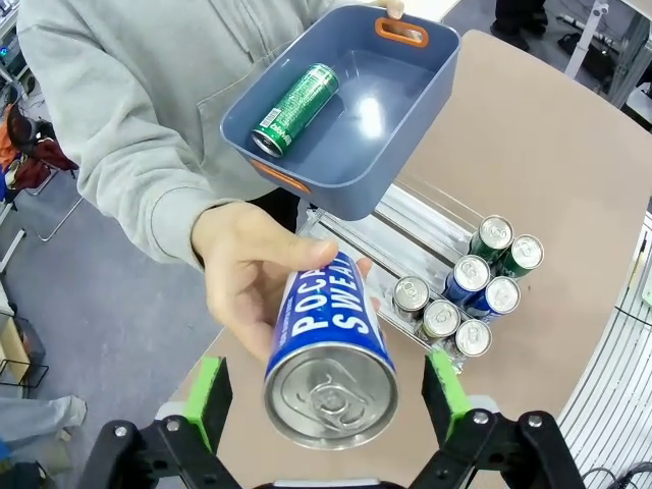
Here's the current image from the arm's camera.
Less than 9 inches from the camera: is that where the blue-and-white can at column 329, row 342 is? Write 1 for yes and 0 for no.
1
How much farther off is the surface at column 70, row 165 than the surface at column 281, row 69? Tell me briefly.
Close to 53.4 inches.
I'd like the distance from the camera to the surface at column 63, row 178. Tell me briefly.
Looks like 81.4 inches.
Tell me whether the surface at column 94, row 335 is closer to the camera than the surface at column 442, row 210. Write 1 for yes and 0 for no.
0
